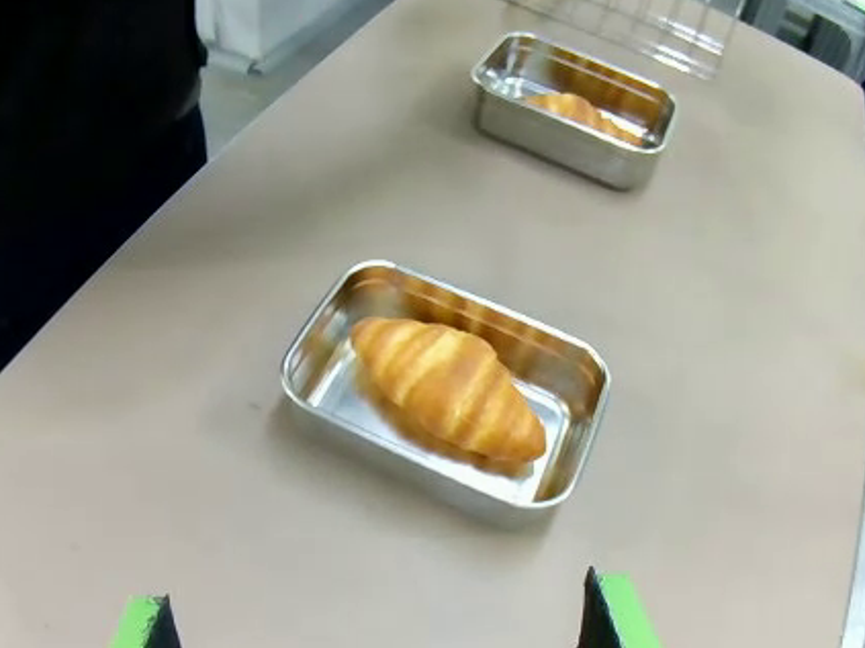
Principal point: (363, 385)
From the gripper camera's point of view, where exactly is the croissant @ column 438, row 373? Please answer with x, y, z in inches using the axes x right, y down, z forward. (1.8, -0.3, 18.0)
